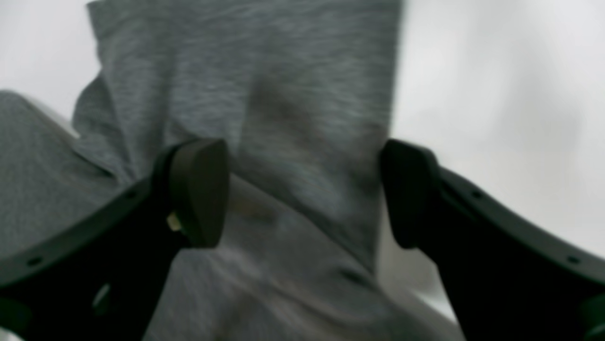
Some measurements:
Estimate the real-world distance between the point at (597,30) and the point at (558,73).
21 mm or so.
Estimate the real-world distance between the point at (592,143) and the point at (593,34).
42 mm or so.
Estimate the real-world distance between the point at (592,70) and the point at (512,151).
42 mm or so.
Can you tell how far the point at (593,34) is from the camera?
About 98 mm from the camera.
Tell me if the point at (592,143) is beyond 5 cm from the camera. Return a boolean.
true
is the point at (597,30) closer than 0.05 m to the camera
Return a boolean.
false
